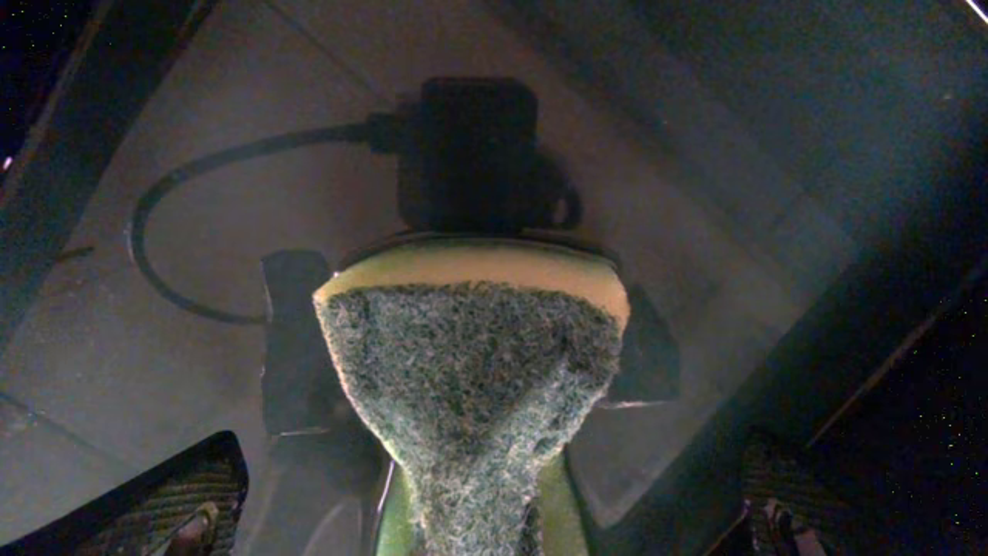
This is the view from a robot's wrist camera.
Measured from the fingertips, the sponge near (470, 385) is 0.9 inches away.
